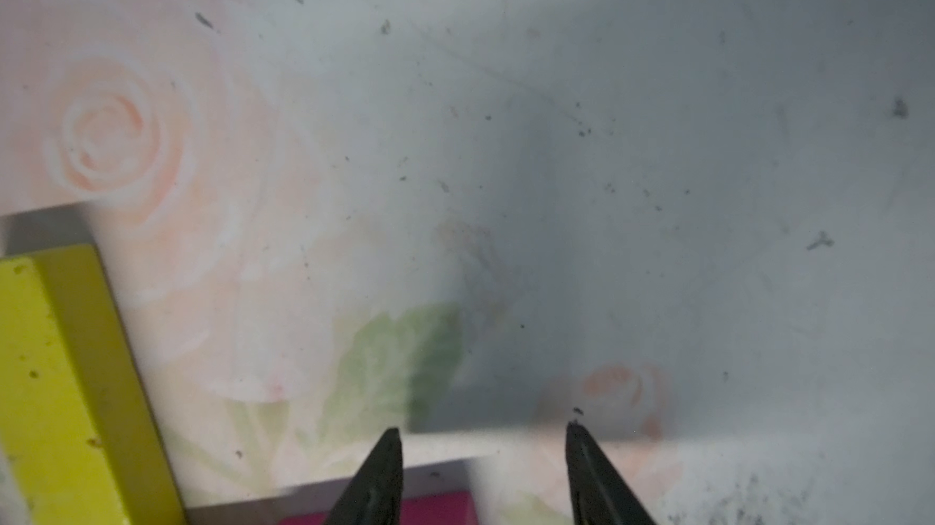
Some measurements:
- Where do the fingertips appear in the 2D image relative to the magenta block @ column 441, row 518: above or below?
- above
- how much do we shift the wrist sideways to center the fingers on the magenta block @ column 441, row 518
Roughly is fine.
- 9 mm left
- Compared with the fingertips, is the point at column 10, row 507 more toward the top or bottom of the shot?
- bottom
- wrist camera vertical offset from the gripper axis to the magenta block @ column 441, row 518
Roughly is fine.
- 21 mm down
